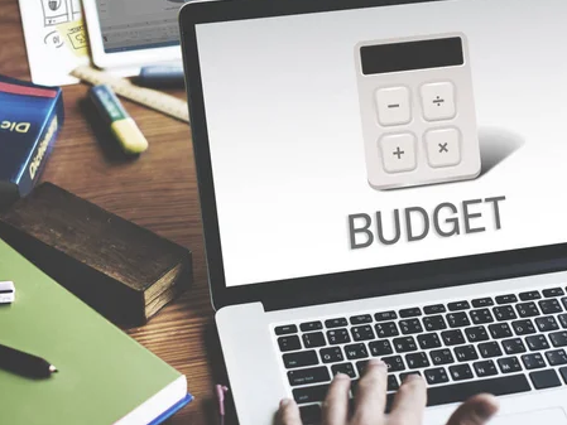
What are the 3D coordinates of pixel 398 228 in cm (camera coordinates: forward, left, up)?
(81, -11, -2)

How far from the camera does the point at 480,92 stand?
2.72 feet

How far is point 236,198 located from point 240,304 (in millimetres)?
99

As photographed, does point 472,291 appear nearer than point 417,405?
No

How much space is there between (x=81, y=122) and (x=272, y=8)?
0.36 meters

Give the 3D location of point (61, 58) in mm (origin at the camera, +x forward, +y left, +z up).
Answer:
(1152, 301, 209)

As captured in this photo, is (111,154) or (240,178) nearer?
(240,178)

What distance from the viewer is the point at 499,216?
0.82 meters

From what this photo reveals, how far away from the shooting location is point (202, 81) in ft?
2.59

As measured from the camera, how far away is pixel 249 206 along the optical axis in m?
0.78

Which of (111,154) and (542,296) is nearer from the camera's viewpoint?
(542,296)

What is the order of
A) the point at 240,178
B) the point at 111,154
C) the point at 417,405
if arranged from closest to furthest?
the point at 417,405
the point at 240,178
the point at 111,154

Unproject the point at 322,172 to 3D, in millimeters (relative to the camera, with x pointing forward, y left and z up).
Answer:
(801, -37, 39)

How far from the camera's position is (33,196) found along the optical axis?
0.87 meters

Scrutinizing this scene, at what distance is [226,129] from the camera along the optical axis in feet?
2.59

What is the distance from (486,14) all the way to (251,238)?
0.32 metres

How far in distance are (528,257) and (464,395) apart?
19 centimetres

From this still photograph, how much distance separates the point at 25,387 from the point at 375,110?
1.33 feet

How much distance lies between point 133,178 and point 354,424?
0.45m

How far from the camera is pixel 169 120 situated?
1.06m

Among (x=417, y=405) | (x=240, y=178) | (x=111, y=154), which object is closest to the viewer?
(x=417, y=405)

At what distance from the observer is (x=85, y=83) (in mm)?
1119

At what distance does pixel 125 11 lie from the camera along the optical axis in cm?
119
